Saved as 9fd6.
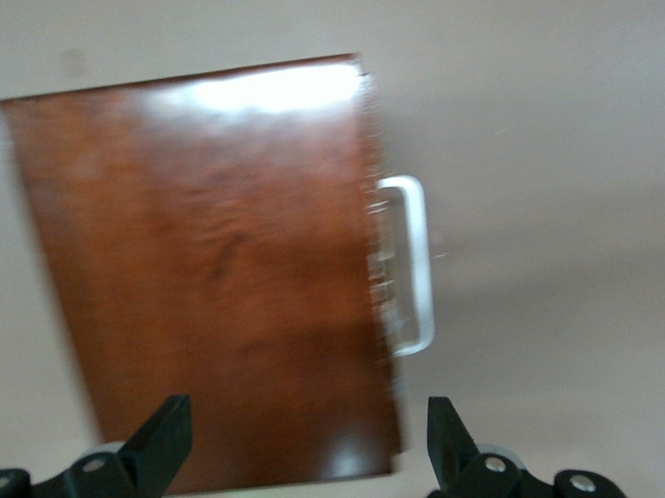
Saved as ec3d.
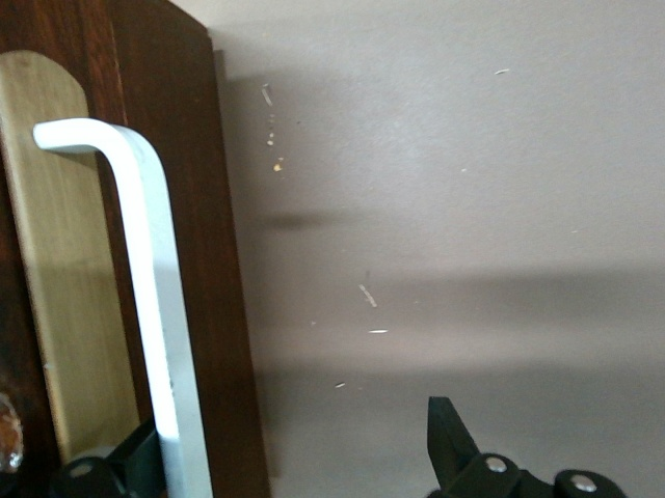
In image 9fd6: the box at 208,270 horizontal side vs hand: Left.
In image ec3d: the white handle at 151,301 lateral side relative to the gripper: Left.
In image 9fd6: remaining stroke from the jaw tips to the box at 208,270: 147 millimetres.
